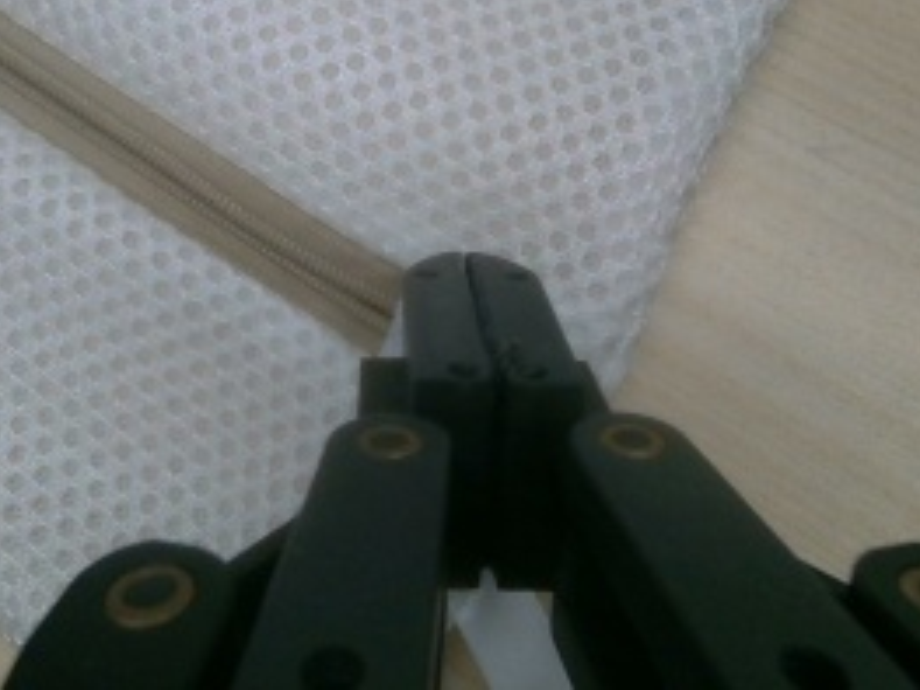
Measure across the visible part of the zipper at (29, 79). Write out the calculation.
Actual size: about 1.5 cm
Endpoints: (7, 114), (51, 47)
Size in pixels = sqrt((51 - 7)^2 + (114 - 47)^2) = 80 px
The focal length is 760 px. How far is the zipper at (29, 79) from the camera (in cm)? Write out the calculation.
Depth = focal length * actual size / size in pixels = 760 * 1.5 / 80 = 14.2 cm
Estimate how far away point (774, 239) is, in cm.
12.5
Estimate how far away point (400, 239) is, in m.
0.115
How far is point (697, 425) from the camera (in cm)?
12.4
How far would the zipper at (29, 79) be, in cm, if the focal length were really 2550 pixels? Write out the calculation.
Depth = focal length * actual size / size in pixels = 2550 * 1.5 / 80 = 47.8 cm
